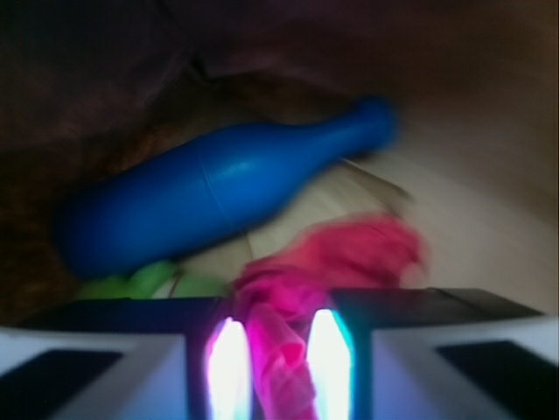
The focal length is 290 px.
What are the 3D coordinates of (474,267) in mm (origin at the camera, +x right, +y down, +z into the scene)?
(77, 20, 102)

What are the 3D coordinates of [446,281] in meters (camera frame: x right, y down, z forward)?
(0.067, 0.025, 0.104)

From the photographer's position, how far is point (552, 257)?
0.313 ft

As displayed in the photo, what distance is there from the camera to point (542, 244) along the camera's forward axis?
3.81 inches

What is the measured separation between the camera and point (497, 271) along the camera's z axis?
100 mm

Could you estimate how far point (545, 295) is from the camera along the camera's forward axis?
0.10 m

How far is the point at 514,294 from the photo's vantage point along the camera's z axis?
98mm

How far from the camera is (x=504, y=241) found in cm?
10.1

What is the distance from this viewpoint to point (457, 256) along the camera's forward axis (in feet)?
0.34

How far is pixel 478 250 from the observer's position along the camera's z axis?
103mm

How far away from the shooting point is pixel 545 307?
0.312 feet
